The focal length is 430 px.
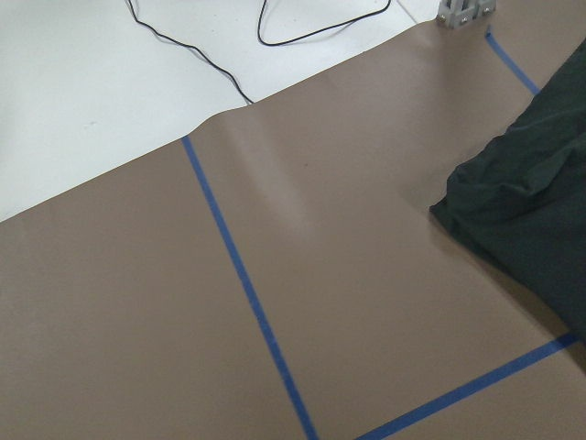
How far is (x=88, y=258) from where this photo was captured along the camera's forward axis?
1.639ft

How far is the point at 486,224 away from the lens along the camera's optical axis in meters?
0.437

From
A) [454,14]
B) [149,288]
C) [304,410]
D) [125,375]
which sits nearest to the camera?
[304,410]

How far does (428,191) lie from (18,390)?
1.608 ft

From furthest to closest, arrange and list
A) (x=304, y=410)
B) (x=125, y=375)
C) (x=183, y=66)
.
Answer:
(x=183, y=66) > (x=125, y=375) > (x=304, y=410)

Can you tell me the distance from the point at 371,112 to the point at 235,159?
6.84 inches

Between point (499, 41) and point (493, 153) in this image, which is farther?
point (499, 41)

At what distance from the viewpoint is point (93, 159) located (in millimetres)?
684

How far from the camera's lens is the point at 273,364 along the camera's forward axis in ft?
1.376

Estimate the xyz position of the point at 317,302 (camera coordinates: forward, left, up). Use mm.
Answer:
(435, -24, -82)

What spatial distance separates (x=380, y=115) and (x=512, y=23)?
0.212 metres

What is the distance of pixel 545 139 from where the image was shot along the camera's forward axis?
461 millimetres

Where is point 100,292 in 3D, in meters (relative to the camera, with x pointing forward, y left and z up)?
(0.480, 0.218, -0.079)

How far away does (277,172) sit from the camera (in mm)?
503

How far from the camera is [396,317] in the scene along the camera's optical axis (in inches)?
16.37

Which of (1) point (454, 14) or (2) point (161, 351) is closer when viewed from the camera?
(2) point (161, 351)

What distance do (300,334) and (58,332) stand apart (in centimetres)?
27.1

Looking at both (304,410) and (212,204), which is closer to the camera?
(304,410)

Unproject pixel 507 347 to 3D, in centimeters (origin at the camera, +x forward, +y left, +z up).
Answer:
(39.1, -19.7, -11.5)

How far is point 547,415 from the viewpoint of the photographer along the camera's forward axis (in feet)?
1.199

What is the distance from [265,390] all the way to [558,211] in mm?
344

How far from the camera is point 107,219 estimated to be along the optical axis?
51.5 centimetres

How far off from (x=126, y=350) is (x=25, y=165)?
434mm
